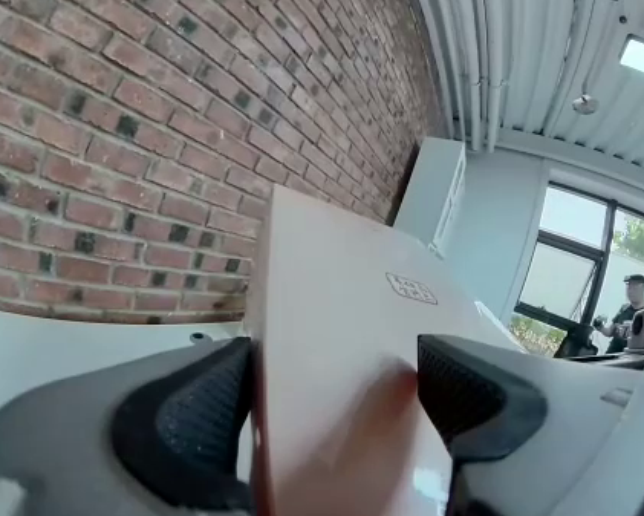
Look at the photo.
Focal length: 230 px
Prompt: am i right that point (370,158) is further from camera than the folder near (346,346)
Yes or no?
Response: yes

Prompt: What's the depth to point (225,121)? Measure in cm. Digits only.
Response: 45.5

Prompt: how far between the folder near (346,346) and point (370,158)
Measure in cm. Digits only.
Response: 104.0

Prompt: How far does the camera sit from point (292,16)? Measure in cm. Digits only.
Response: 42.2

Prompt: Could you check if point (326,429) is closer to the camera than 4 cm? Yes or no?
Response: no

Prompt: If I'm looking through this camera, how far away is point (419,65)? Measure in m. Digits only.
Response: 1.031

